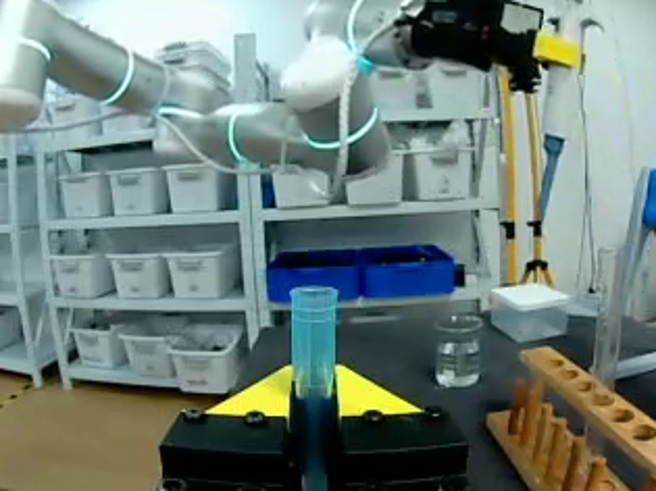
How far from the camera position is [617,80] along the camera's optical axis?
7.721 ft

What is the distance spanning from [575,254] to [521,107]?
982mm

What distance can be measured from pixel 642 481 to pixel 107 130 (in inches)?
92.12

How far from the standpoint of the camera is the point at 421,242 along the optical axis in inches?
99.30

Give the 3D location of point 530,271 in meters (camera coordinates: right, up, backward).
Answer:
(1.025, -0.145, -2.069)

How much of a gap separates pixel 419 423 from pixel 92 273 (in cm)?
227.9

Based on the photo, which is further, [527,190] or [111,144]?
[527,190]

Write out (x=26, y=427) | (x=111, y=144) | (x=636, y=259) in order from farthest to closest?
(x=111, y=144) > (x=26, y=427) > (x=636, y=259)

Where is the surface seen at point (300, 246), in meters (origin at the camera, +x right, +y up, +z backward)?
(-0.157, -0.006, -2.549)

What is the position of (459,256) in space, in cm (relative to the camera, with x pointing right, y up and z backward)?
(77.1, -7.3, -251.0)

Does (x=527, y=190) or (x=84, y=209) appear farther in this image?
(x=527, y=190)

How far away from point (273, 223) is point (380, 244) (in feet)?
2.039

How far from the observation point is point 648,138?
238.5 cm

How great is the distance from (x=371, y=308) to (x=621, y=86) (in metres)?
2.250

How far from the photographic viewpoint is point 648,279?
7.922ft

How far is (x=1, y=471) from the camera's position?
122.8 centimetres

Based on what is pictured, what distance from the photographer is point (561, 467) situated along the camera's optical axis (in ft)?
0.981

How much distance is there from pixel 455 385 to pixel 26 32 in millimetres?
709

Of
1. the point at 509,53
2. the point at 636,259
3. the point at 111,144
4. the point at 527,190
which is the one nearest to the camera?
the point at 509,53

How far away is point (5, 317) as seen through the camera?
232.1 centimetres

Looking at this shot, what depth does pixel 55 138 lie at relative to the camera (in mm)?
1986

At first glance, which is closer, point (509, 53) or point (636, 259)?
point (509, 53)

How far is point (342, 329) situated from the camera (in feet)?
2.732
